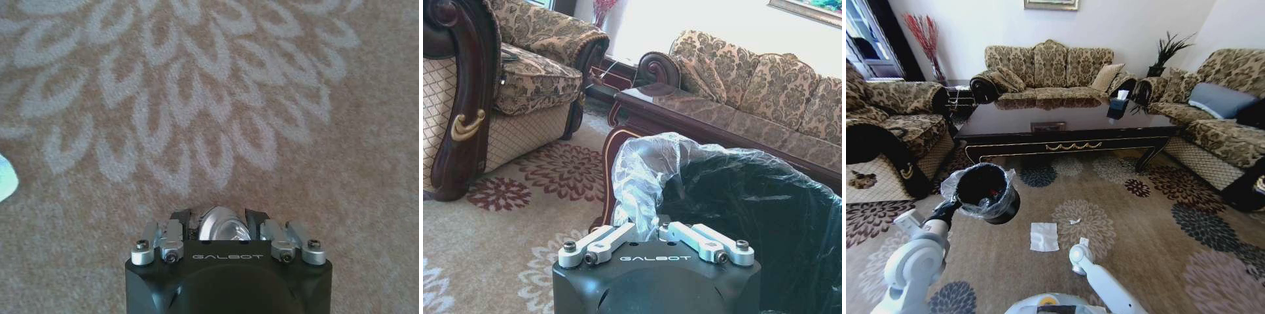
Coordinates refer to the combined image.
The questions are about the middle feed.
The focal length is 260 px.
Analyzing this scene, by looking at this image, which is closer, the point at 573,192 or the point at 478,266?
the point at 478,266

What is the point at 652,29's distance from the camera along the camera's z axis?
2.509 meters

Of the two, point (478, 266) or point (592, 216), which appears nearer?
point (478, 266)

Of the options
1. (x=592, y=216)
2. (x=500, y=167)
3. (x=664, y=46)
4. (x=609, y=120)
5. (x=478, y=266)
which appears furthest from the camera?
(x=664, y=46)

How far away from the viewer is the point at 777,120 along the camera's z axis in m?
2.106

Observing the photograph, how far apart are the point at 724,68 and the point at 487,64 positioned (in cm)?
196.3

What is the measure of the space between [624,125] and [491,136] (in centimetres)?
49.2

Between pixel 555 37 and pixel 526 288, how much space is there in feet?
3.745

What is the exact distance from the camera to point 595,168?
4.443 feet

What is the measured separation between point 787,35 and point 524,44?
223.8cm

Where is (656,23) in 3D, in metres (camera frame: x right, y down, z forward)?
(0.228, -1.335, 2.487)

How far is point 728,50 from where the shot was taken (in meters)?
2.184

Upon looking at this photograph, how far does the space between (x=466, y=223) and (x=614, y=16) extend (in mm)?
2439

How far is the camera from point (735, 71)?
7.196ft

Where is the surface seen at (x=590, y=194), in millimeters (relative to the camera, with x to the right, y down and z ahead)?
(-187, 147, 1117)

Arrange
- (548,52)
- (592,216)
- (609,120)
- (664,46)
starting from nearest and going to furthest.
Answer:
(592,216) → (548,52) → (609,120) → (664,46)

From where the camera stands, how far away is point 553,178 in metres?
1.139

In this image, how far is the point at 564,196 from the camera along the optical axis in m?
1.048

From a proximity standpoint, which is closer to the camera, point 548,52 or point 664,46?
point 548,52

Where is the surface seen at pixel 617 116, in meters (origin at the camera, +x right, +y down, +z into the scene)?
(-0.134, -0.364, 2.109)

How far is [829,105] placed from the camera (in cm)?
208.8

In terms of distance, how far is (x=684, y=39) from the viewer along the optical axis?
2.222 metres

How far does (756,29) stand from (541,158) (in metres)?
2.236
